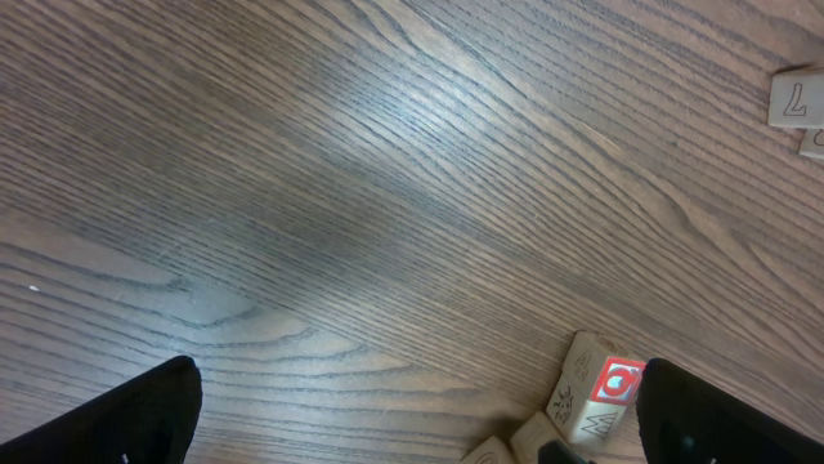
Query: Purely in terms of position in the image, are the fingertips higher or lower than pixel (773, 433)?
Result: Higher
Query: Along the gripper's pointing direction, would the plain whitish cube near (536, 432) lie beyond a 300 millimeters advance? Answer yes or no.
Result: No
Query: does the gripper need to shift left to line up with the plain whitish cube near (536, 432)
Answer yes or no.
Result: No
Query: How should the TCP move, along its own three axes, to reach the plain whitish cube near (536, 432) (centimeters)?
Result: right: 8.0 / down: 16.2 / forward: 11.4
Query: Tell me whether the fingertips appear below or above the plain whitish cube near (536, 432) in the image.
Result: Above
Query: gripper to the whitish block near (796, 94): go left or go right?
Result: right
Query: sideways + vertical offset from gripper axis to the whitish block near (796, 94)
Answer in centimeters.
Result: right: 21.2 / up: 4.0
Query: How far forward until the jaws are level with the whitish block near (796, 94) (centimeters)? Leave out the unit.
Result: 17.0
